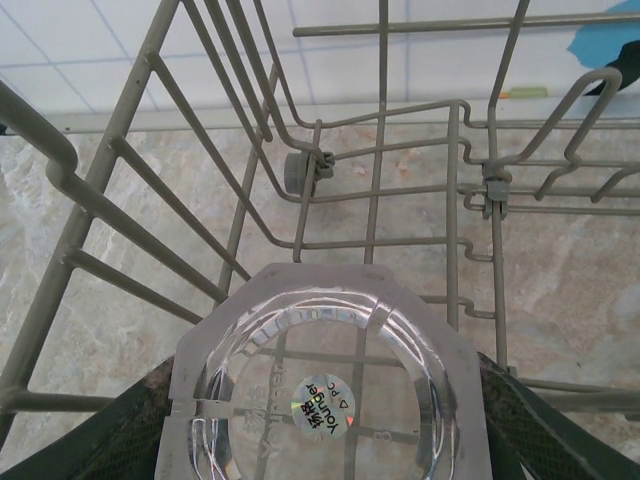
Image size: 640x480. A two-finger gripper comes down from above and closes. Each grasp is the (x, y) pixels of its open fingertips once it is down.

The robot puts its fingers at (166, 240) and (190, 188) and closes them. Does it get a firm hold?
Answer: No

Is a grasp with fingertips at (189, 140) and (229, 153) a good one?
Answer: Yes

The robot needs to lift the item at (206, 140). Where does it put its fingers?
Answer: [[184, 158], [231, 130]]

